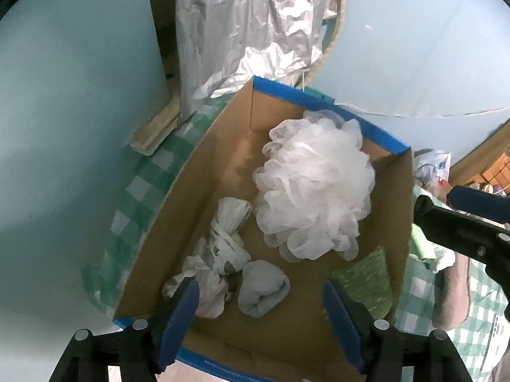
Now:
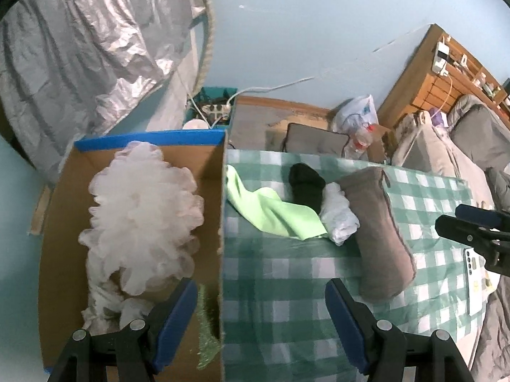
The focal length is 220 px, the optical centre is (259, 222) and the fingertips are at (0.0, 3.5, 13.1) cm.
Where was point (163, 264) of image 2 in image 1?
[345, 238]
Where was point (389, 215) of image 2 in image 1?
[467, 262]
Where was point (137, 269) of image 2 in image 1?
[316, 234]
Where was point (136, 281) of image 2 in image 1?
[312, 247]
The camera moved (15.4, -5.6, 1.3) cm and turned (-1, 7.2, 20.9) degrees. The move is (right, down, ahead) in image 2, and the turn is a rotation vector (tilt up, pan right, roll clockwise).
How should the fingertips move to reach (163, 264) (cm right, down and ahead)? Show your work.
In image 1: (345, 238)
Lens distortion: too large to triangulate
Depth by eye ~ 20.1 cm
Right of the camera ~ -9.6 cm
Down from the camera ~ 4.2 cm
From the fingertips = (right, down, depth) - fingertips = (-9.6, 4.2, 20.1) - (0.0, 3.5, 13.1) = (-9.6, 0.7, 7.0) cm
Would closing now pinch that exact spot? no
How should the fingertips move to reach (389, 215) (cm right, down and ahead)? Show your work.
In image 1: (467, 262)
Lens distortion: too large to triangulate
Depth by eye ~ 29.8 cm
Right of the camera ~ 20.0 cm
Down from the camera ~ -1.1 cm
From the fingertips = (right, down, depth) - fingertips = (20.0, -1.1, 29.8) - (0.0, 3.5, 13.1) = (20.0, -4.6, 16.7) cm
Would closing now pinch that exact spot? no
